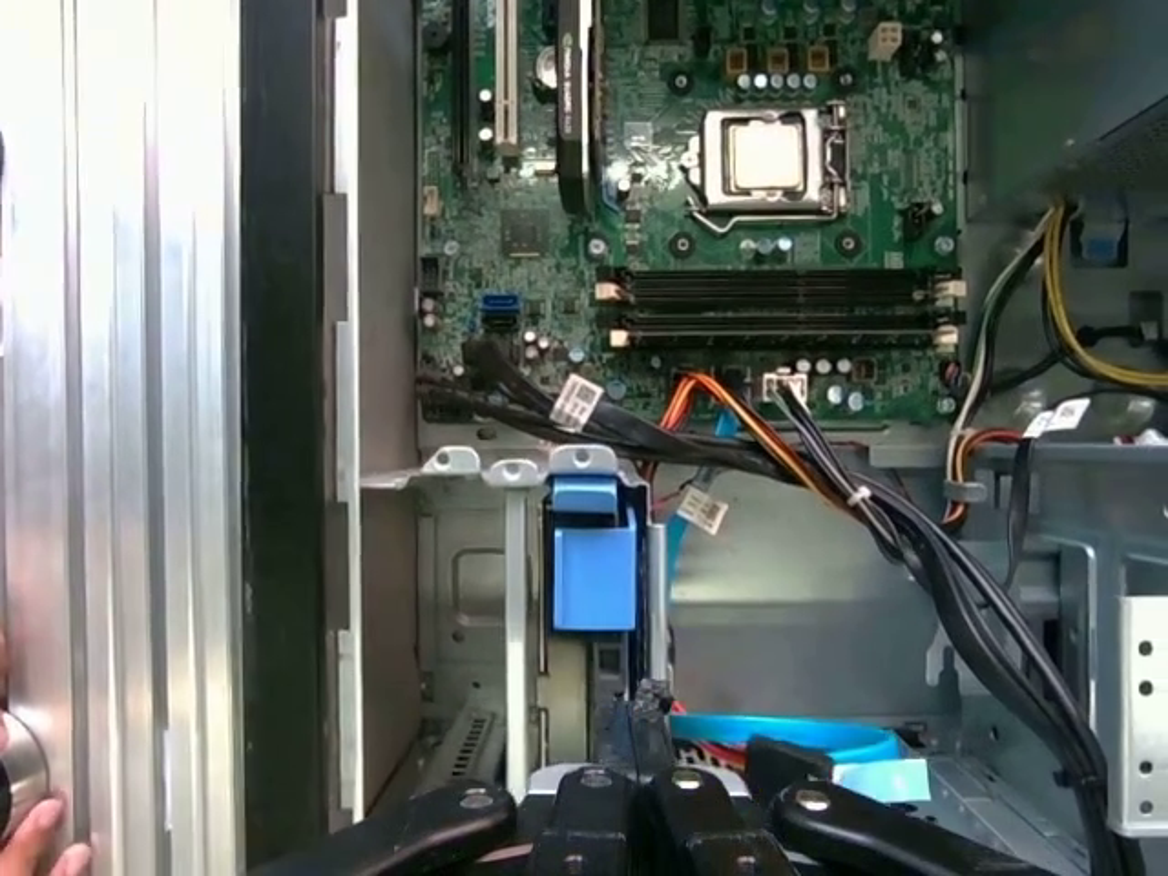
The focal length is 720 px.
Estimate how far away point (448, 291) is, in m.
0.329
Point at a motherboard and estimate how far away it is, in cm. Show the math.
Position in the image: (670, 187)
Opposite edges: (422, 214), (959, 214)
Size in pixels = 959 - 422 = 537 px
Physical size ~ 24.4 cm
Distance = focal length * physical size / size in pixels = 720 * 24.4 / 537 = 32.7 cm
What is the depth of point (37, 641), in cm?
35.1
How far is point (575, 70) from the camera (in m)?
0.260
